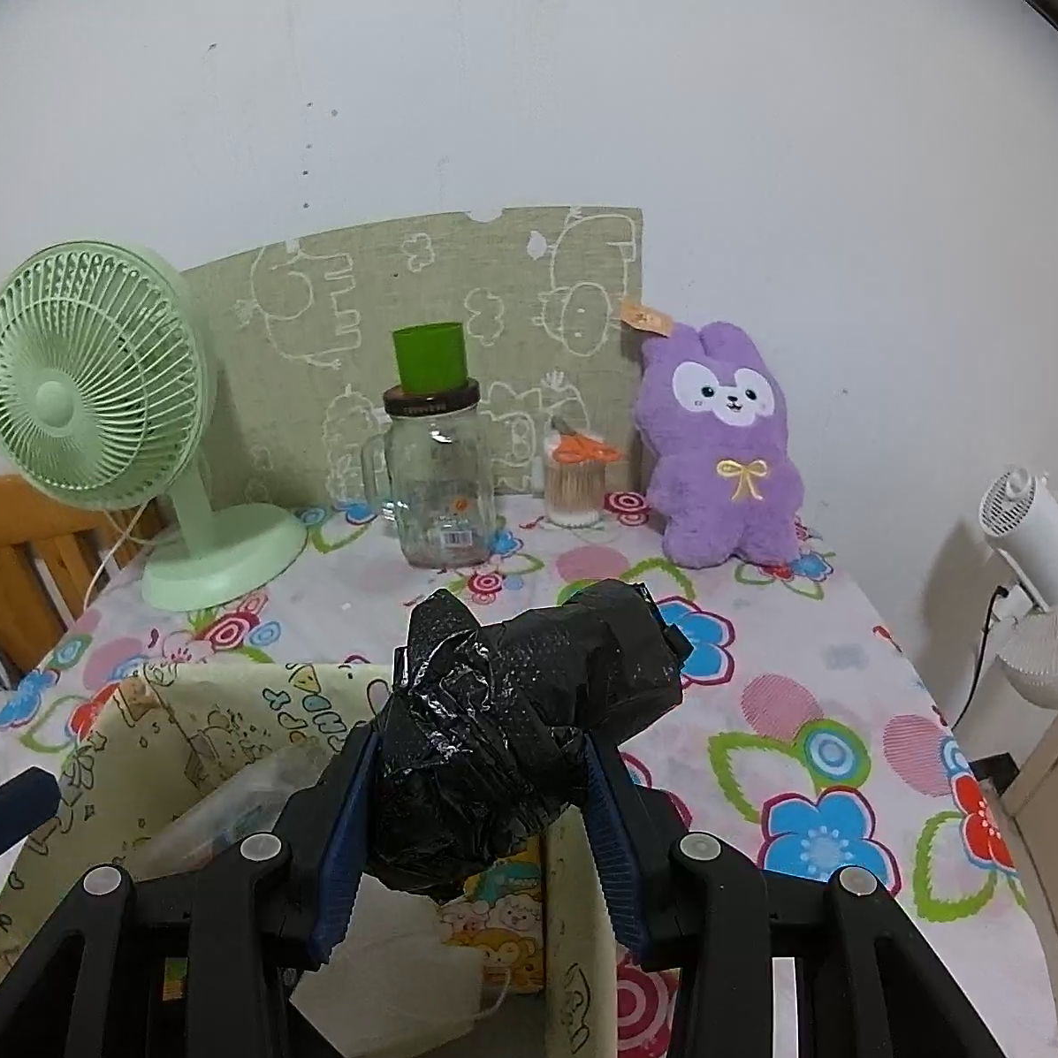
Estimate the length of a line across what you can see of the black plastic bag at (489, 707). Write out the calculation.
True size ≈ 5.1 cm
Edge pixels: (413, 613), (567, 804)
Apparent size = √((567 − 413)² + (804 − 613)²) = 245 px
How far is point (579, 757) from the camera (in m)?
0.10
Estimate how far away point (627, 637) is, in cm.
11.6
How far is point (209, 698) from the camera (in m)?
0.21
